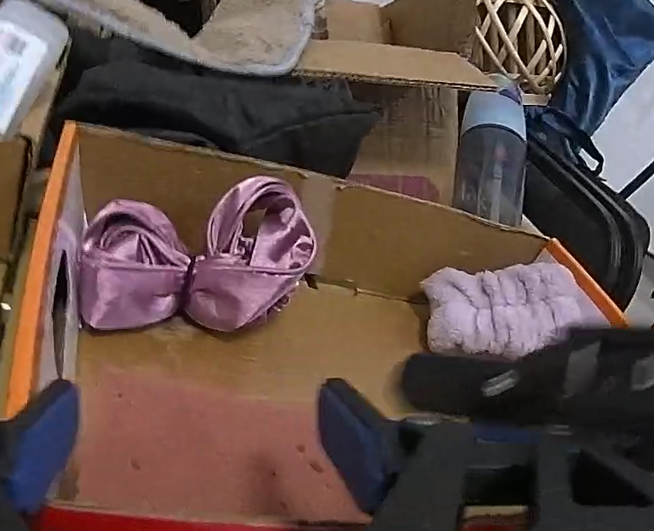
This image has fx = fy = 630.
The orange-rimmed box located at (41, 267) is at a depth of 18.8 cm.
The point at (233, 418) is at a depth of 26.6 cm.
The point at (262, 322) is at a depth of 33.2 cm.
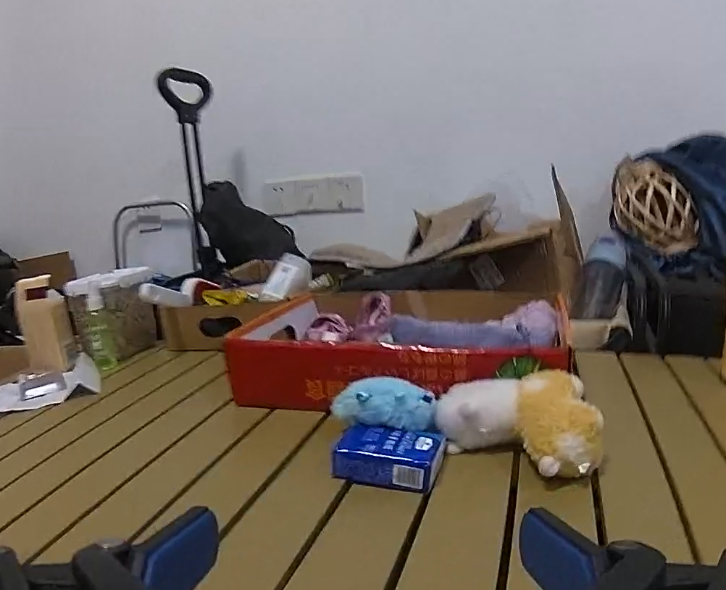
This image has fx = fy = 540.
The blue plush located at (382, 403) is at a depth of 39.7 cm.
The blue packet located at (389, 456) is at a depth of 35.8 cm.
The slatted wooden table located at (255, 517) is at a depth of 32.9 cm.
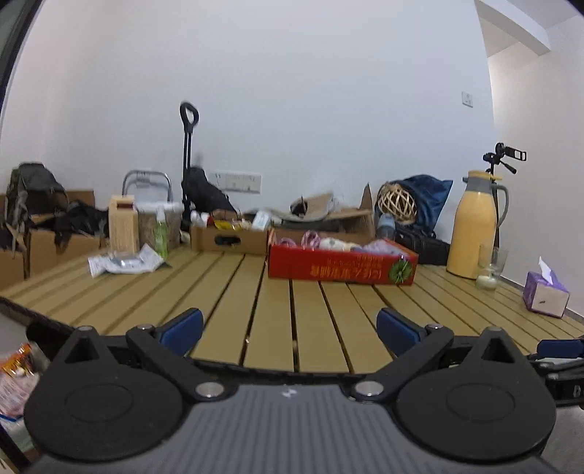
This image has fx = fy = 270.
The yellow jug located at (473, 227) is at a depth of 62.9 cm.
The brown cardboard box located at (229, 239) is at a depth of 71.4 cm.
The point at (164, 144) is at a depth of 122.4 cm.
